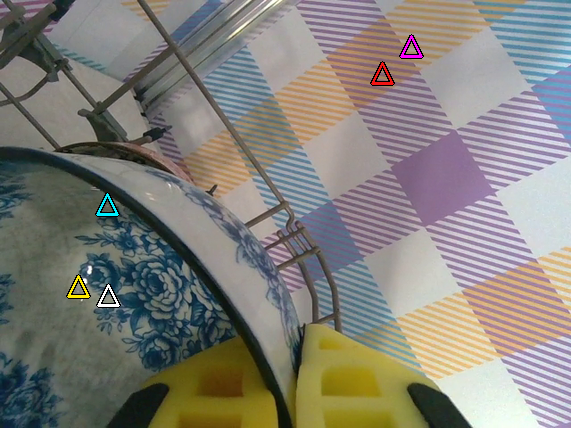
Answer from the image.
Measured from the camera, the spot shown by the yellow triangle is 12cm away.
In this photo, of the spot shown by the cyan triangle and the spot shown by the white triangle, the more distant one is the spot shown by the white triangle.
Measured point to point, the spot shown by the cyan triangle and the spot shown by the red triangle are 43cm apart.
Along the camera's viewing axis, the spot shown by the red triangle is 45cm out.
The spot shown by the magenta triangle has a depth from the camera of 44cm.
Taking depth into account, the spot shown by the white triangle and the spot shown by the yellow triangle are 1cm apart.
